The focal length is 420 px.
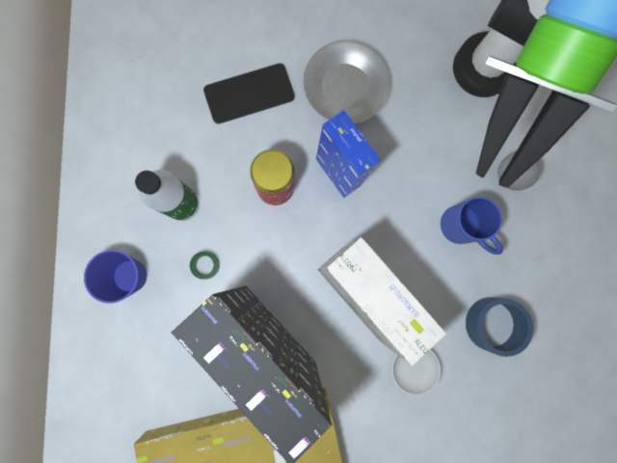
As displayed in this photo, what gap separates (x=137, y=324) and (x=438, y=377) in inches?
20.07

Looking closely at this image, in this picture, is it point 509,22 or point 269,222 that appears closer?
point 509,22

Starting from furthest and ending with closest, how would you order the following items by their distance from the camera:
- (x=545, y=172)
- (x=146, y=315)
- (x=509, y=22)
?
1. (x=545, y=172)
2. (x=146, y=315)
3. (x=509, y=22)

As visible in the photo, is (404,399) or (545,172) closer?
(404,399)

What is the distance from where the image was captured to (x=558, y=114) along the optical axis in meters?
0.33

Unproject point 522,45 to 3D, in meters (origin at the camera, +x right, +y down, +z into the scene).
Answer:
(0.322, -0.280, 0.636)

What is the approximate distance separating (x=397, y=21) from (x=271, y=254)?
1.599ft

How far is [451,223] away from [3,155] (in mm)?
718

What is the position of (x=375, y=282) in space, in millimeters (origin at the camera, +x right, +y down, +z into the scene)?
(84, 63, 528)

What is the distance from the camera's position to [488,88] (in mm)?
738

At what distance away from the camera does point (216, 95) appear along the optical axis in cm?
74.6

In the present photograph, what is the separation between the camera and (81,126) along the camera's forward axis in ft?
2.43

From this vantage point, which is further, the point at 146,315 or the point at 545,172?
the point at 545,172

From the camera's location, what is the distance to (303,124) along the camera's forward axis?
75.5cm

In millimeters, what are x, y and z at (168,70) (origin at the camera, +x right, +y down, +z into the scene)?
(-251, -287, 755)

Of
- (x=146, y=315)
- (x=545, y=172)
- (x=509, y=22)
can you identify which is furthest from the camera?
(x=545, y=172)

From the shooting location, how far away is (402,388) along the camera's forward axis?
2.291ft

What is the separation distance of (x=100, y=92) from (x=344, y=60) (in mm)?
438

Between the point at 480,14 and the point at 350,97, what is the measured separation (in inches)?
11.70

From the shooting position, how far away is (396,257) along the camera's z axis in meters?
0.74

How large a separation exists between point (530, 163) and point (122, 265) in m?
0.63

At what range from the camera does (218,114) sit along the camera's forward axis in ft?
2.44

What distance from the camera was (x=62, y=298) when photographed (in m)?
0.71
